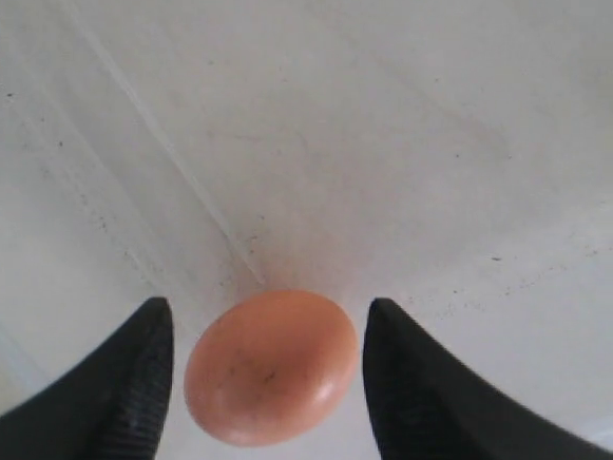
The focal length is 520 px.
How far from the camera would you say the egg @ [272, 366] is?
14.0 centimetres.
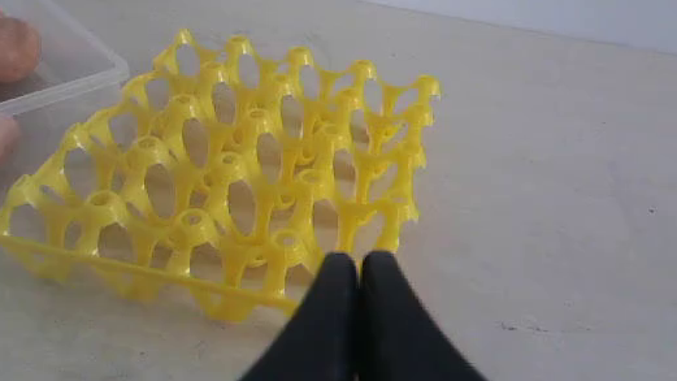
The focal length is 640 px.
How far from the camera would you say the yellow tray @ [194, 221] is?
32.7 centimetres.
